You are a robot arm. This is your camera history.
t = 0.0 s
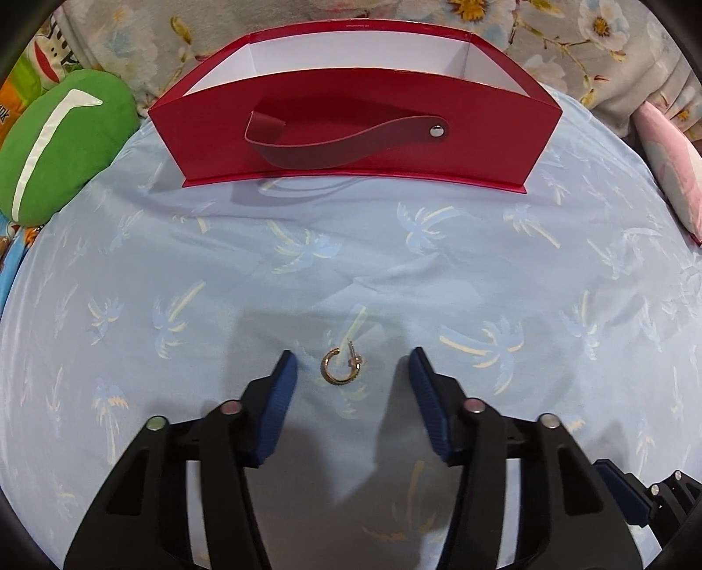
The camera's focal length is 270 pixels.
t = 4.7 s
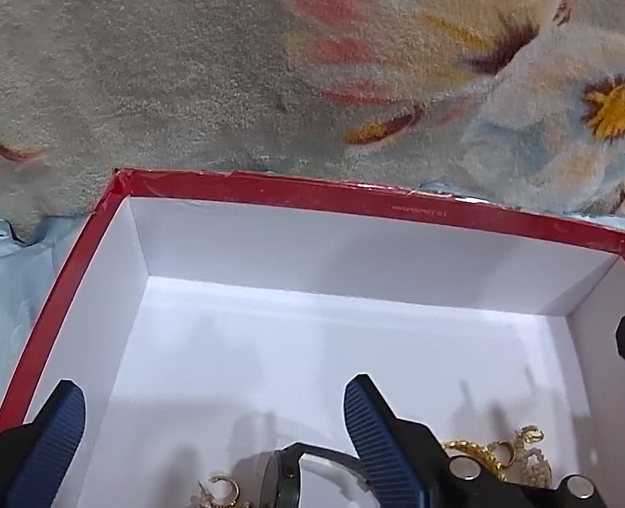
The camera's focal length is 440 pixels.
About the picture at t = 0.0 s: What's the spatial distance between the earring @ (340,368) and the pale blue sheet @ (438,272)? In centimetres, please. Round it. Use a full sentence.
A string stretched from the earring @ (340,368) to the pale blue sheet @ (438,272) would measure 8 cm.
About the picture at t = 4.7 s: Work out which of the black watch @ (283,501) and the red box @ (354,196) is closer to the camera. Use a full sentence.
Of the black watch @ (283,501) and the red box @ (354,196), the camera is closer to the black watch.
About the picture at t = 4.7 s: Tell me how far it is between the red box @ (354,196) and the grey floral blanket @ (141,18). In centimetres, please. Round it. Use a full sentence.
The distance separating the red box @ (354,196) and the grey floral blanket @ (141,18) is roughly 15 cm.
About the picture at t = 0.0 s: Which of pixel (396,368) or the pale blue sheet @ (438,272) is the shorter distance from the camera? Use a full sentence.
Between the pale blue sheet @ (438,272) and pixel (396,368), the nearer to the camera turns out to be pixel (396,368).
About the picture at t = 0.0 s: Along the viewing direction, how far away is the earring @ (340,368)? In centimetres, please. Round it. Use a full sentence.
The earring @ (340,368) sits 12 cm from the camera.
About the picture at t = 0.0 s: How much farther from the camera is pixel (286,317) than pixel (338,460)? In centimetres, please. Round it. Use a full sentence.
The front-to-back separation from pixel (338,460) back to pixel (286,317) is 4 cm.
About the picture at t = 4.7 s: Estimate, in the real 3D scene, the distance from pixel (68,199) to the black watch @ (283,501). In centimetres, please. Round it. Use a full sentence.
The 3D distance between pixel (68,199) and the black watch @ (283,501) comes to 27 cm.
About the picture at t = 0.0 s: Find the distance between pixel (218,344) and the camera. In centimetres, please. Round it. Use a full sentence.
Pixel (218,344) has a depth from the camera of 13 cm.
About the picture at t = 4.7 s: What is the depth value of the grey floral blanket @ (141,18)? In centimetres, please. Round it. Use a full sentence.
The depth at the grey floral blanket @ (141,18) is 20 cm.
